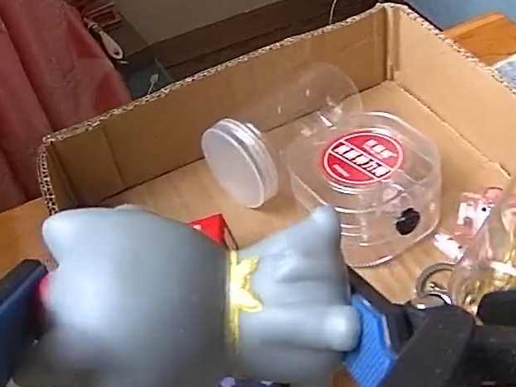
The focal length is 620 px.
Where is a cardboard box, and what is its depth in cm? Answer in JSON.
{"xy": [140, 155], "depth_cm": 38.2}
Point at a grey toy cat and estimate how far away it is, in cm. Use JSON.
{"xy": [153, 312], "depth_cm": 11.7}
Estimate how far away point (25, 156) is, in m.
0.71
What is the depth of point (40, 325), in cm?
11.9
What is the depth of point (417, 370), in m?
0.08
